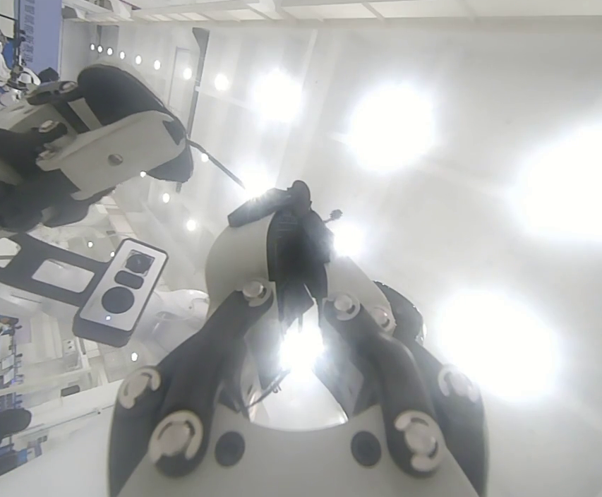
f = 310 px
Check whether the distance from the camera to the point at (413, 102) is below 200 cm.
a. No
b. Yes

a. No

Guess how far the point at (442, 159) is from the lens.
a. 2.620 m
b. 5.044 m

a. 2.620 m

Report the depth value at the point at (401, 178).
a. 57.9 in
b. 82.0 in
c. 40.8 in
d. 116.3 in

d. 116.3 in

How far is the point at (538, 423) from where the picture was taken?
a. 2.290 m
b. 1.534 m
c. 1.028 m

a. 2.290 m

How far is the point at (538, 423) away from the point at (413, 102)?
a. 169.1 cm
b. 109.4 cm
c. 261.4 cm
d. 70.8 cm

c. 261.4 cm

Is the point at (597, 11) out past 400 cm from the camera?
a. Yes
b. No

b. No

